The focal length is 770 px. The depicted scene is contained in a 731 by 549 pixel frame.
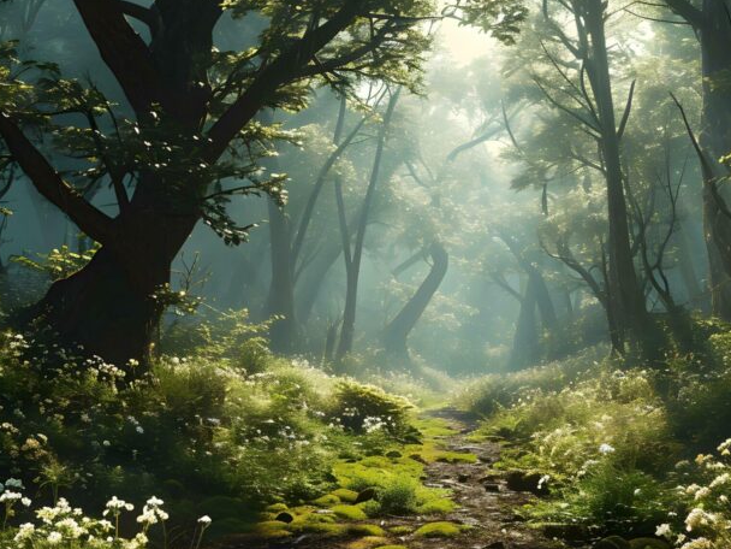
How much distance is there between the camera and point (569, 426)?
32.4 ft

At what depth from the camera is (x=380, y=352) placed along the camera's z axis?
3766cm

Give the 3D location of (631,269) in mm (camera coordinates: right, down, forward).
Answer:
(5376, -111, 15464)

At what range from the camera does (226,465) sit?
7.42 m

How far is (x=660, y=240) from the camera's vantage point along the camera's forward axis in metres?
35.9

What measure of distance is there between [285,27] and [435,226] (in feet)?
106

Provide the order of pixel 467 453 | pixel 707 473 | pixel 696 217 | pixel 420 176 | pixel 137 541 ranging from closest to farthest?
pixel 137 541 → pixel 707 473 → pixel 467 453 → pixel 696 217 → pixel 420 176

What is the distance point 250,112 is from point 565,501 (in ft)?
22.7

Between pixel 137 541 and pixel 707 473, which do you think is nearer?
pixel 137 541

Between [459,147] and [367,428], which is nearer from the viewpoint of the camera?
[367,428]

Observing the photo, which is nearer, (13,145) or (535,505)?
(535,505)

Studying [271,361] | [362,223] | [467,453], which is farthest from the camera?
[362,223]

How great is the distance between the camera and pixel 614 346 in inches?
636

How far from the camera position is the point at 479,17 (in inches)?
448

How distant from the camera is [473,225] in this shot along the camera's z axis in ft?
158

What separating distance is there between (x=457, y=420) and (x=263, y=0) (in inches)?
407

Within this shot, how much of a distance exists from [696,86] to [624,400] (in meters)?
20.9

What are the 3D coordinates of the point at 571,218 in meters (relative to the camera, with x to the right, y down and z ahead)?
(9.11, -2.47, 33.87)

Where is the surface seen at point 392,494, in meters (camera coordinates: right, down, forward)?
(0.26, 2.05, 7.26)

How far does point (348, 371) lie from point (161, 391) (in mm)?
18422

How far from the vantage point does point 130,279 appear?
398 inches

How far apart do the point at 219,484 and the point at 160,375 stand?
2711 mm

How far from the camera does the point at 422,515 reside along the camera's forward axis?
705 cm
